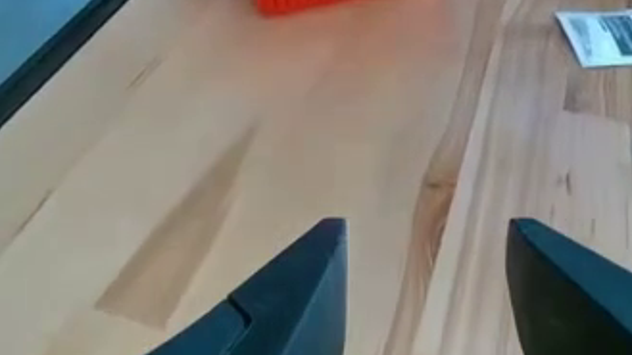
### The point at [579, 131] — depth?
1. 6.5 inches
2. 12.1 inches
2

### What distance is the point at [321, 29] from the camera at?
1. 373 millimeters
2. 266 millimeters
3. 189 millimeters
1

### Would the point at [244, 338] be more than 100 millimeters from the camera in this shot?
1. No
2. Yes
1

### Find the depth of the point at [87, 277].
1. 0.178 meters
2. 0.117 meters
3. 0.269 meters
3

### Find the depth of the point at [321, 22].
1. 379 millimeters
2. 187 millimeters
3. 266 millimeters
1

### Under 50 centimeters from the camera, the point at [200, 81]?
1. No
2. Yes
2

